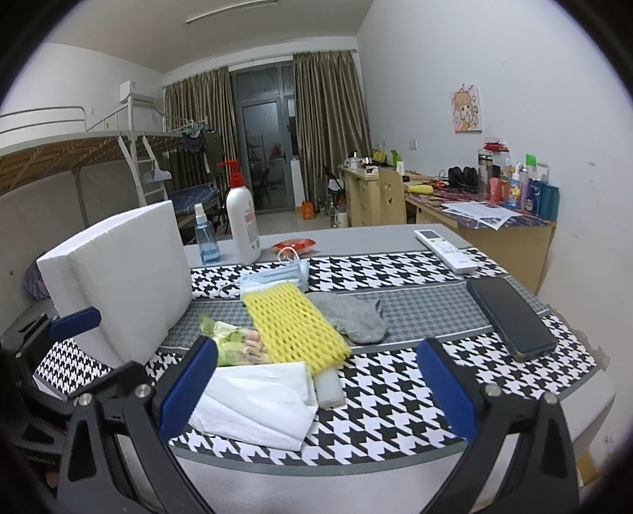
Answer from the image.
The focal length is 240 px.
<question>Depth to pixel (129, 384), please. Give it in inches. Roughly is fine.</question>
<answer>approximately 3 inches</answer>
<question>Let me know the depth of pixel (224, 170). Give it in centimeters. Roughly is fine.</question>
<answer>approximately 348 centimeters</answer>
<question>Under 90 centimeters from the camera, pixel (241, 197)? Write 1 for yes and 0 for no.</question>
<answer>1</answer>
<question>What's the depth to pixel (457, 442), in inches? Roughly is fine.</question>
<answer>approximately 5 inches</answer>
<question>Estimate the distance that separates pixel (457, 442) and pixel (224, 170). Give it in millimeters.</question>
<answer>approximately 4103 millimeters</answer>
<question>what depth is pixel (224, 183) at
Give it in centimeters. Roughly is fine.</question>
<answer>approximately 357 centimeters</answer>
